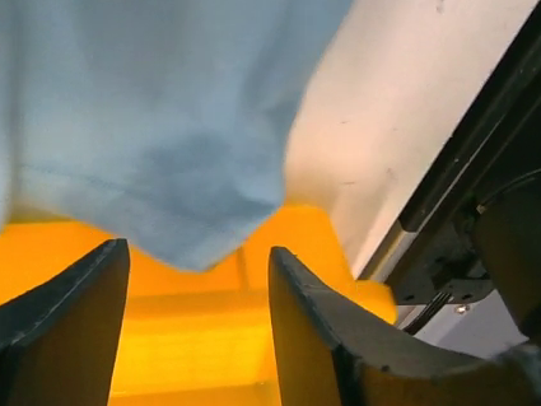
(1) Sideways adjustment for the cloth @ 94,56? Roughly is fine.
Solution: Left 4 cm.
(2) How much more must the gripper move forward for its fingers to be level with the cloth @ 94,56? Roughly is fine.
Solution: Roughly 7 cm.
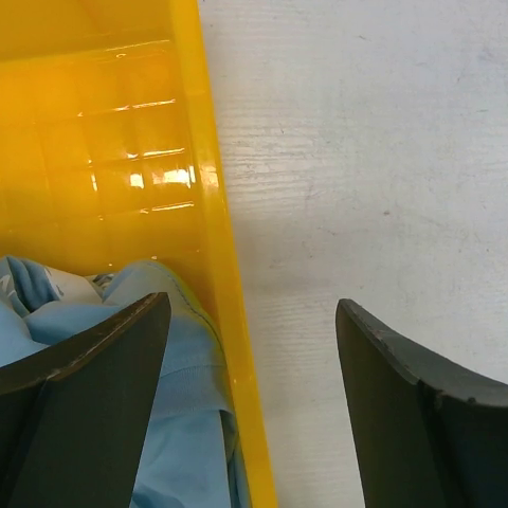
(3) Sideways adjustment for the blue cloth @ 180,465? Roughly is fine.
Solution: Left 3 cm.
